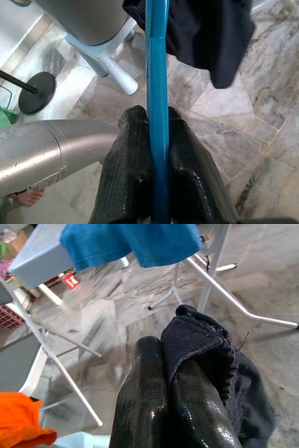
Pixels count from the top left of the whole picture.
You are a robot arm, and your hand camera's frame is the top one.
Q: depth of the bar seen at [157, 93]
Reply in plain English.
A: Measured from the camera, the bar seen at [157, 93] is 69mm away.
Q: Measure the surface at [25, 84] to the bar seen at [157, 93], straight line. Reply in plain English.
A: Measured point to point, the surface at [25, 84] and the bar seen at [157, 93] are 1399mm apart.
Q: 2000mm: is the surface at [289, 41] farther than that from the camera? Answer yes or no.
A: no
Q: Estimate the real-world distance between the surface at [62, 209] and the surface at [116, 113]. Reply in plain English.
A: The distance separating the surface at [62, 209] and the surface at [116, 113] is roughly 533mm.
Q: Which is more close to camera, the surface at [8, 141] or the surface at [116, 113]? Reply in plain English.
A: In this photo, of the surface at [8, 141] and the surface at [116, 113], the one closer to the camera is the surface at [8, 141].
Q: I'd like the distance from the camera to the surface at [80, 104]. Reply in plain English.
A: The surface at [80, 104] appears at a camera distance of 1084mm.
